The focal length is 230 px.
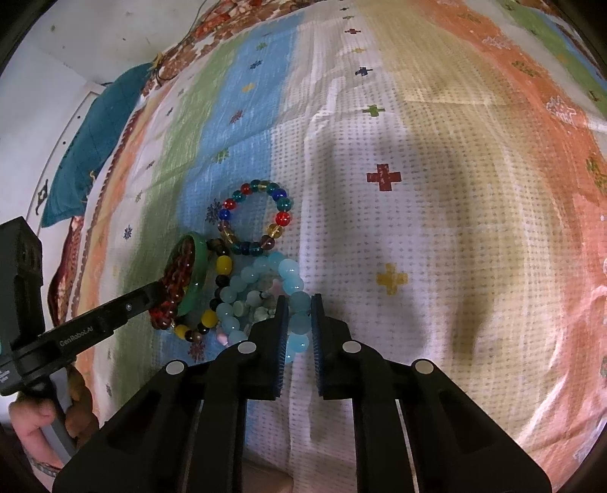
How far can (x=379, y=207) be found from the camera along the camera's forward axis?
0.123 metres

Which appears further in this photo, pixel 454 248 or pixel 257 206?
pixel 257 206

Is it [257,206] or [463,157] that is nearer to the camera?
[463,157]

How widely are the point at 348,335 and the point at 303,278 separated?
53mm

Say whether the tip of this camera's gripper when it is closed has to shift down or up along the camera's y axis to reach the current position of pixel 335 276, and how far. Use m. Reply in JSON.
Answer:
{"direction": "up", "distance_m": 0.021}

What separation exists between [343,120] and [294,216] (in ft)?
0.264

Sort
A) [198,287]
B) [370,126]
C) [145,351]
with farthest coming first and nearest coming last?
[145,351] → [198,287] → [370,126]

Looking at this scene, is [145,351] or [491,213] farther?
[145,351]

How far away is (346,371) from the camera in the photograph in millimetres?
68

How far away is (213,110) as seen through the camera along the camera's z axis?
250 millimetres

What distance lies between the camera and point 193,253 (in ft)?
0.539

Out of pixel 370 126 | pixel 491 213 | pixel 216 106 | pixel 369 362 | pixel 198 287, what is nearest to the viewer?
pixel 369 362

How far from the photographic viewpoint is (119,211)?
0.994 ft

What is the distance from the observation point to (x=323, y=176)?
145mm

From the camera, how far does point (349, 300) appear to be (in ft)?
0.387

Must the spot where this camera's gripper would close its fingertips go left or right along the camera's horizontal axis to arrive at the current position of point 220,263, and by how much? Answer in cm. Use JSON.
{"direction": "left", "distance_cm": 6.0}

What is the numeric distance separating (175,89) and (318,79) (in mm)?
409

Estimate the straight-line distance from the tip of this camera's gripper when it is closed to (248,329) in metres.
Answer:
0.038

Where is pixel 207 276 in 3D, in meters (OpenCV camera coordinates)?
(-0.074, 0.022, 0.171)

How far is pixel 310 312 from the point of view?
0.361 feet

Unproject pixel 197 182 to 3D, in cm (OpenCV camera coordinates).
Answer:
(-10.6, -6.6, 21.2)

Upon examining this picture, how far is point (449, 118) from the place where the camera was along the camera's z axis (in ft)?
0.375

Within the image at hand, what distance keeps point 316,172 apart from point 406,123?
71 mm

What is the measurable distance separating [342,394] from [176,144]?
0.340 m

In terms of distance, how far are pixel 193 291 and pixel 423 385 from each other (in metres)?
0.156

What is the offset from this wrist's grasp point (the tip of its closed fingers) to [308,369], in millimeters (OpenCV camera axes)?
(2, 31, -12)

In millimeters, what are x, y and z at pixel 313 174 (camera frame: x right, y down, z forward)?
(7, -49, 149)
